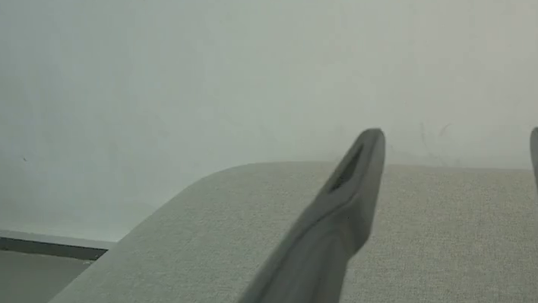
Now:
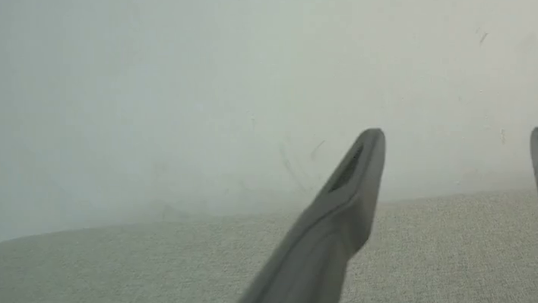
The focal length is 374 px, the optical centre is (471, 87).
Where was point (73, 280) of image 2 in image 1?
[313, 184]
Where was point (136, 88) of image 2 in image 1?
[337, 72]
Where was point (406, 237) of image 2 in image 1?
[516, 187]
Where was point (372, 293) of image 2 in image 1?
[498, 211]
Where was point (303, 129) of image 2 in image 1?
[439, 112]
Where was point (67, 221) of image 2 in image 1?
[272, 158]
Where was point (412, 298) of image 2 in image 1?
[524, 217]
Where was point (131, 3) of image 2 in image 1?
[344, 16]
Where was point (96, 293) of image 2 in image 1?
hidden
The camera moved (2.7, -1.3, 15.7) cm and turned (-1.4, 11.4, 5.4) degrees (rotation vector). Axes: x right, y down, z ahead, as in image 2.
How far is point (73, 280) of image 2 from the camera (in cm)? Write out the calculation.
In image 1: (313, 184)
Lens distortion: too large to triangulate
Depth ≈ 26.0 cm
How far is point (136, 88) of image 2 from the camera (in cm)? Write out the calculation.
In image 1: (337, 72)
Lens distortion: too large to triangulate
Depth ≈ 38.4 cm
